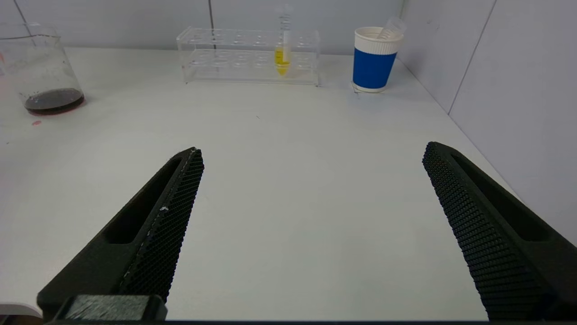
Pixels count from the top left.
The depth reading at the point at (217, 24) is sixty-four centimetres.
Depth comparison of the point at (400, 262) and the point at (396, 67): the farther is the point at (396, 67).
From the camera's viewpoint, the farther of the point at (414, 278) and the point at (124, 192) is the point at (124, 192).
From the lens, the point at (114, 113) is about forty-two centimetres away.
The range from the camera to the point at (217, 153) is thirty-six centimetres.
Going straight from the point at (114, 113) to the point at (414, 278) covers forty-three centimetres.
